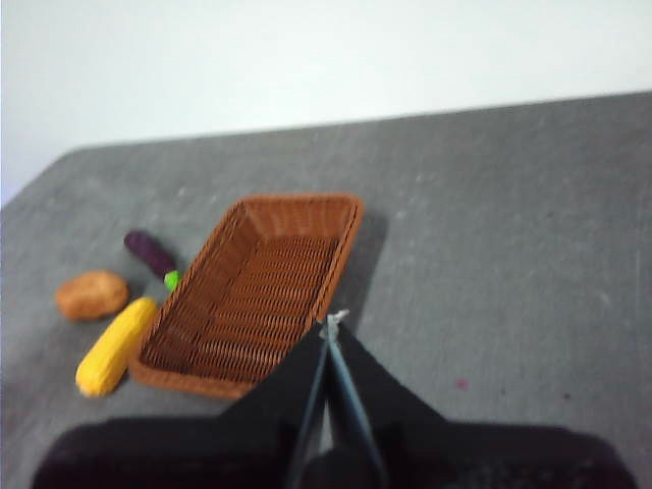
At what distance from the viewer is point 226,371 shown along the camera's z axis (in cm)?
49.9

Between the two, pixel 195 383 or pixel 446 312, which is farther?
pixel 446 312

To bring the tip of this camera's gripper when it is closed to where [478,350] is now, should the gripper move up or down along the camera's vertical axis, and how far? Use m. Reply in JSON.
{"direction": "down", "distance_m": 0.076}

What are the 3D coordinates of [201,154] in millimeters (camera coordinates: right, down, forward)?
(-253, -169, 875)

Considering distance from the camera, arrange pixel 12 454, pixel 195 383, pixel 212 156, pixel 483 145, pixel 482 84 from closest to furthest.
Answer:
pixel 195 383
pixel 12 454
pixel 483 145
pixel 482 84
pixel 212 156

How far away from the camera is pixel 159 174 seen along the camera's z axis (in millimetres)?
855

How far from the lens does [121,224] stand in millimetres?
762

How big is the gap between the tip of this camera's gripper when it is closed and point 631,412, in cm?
37.4

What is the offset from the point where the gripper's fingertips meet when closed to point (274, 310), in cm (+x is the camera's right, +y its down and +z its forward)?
(-7.2, 5.0, 42.1)

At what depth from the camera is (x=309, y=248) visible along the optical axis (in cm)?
60.6

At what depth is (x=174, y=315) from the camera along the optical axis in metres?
0.513

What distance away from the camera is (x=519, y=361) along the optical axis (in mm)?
435

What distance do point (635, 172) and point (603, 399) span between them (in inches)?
12.55

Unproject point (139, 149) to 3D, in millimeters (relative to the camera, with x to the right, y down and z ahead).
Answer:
(-402, -194, 951)

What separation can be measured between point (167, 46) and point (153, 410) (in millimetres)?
624

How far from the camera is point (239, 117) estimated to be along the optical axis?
0.883 meters

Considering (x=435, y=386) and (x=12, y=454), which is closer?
(x=435, y=386)

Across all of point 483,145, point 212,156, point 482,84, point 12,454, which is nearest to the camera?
point 12,454

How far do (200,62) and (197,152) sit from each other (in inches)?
6.40

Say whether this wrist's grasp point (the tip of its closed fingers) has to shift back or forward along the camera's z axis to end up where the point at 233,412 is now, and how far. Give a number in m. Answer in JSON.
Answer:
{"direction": "back", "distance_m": 0.041}

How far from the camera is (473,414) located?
410 mm

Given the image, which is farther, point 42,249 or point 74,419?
point 42,249

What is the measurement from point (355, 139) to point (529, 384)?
1.643ft

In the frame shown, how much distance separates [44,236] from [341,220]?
0.546 meters

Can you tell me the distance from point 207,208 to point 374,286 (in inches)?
13.33

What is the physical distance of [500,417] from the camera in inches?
15.89

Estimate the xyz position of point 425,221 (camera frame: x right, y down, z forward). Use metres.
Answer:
(0.119, -0.028, 0.601)
